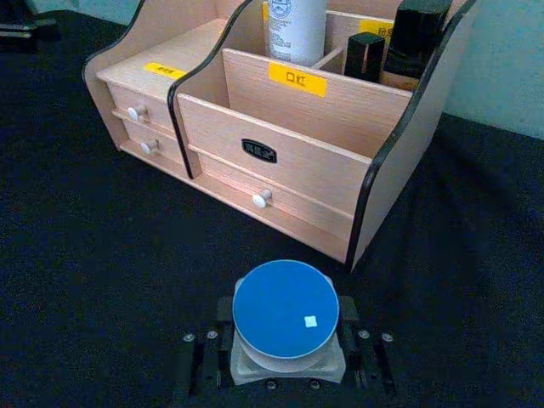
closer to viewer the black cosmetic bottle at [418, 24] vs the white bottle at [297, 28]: black cosmetic bottle
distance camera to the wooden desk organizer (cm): 20.7
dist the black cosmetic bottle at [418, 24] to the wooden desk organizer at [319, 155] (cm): 9.9
